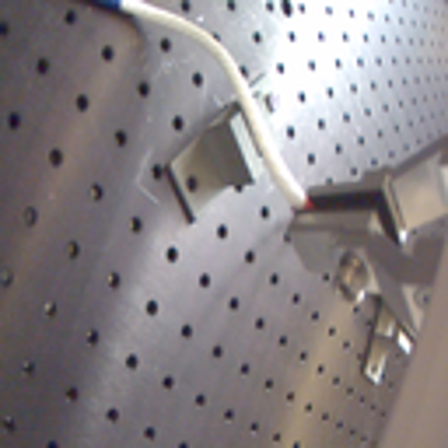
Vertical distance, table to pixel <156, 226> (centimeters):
0
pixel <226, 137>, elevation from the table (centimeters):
2
